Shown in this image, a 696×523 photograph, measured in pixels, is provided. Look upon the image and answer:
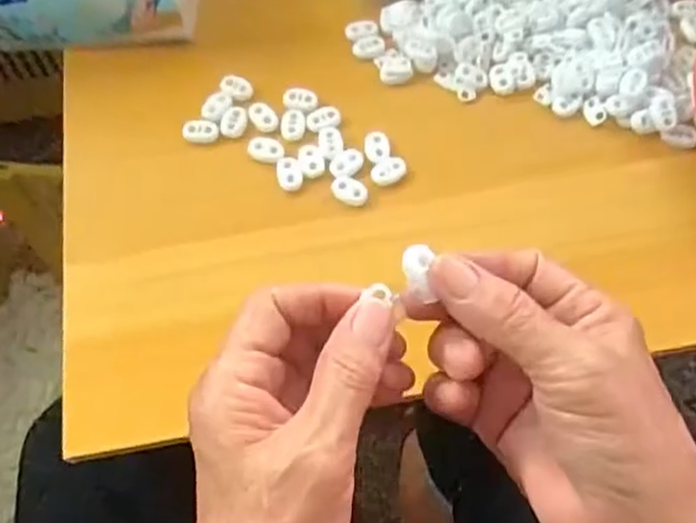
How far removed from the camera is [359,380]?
234 mm

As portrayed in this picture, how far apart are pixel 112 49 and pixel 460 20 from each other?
0.771ft

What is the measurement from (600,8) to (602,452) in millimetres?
333

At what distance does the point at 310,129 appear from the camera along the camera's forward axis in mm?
431

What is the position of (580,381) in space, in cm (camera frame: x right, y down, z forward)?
(7.9, 4.0, 23.0)

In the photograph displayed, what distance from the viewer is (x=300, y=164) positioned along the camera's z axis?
420 mm

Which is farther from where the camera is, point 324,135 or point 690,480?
point 324,135

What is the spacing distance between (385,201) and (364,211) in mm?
15

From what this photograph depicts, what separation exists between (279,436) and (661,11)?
41.2cm

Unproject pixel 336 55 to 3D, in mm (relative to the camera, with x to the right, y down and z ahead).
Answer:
(-8, -139, 460)

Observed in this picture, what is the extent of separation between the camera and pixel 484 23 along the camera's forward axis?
1.504ft

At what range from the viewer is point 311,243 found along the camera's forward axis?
1.319 ft

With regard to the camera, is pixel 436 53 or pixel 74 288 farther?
pixel 436 53

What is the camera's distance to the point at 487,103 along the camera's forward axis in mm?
444

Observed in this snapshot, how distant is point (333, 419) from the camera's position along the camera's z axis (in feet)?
0.73

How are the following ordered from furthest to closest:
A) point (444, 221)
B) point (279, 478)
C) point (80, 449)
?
1. point (444, 221)
2. point (80, 449)
3. point (279, 478)

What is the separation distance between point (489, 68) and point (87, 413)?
324 millimetres

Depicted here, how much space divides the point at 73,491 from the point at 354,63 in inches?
13.45

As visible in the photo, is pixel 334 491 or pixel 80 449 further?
pixel 80 449

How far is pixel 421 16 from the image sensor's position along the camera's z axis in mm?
462

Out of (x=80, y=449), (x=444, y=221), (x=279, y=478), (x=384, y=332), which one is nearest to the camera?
(x=279, y=478)

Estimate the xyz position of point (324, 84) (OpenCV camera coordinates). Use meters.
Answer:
(-0.016, -0.118, 0.452)

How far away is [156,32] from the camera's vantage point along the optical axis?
457mm
